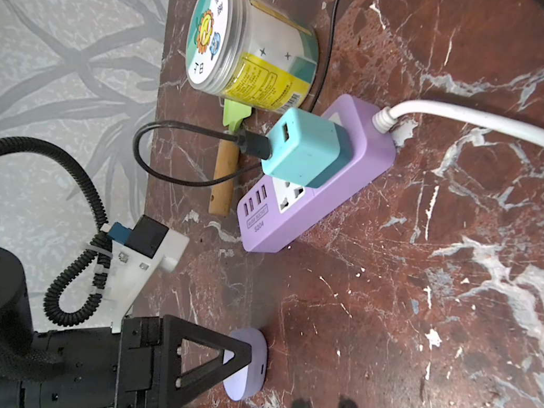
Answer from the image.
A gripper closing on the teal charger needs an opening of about 0.052 meters.
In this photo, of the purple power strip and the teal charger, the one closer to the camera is the teal charger.
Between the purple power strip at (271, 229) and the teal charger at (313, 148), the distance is 0.104 meters.
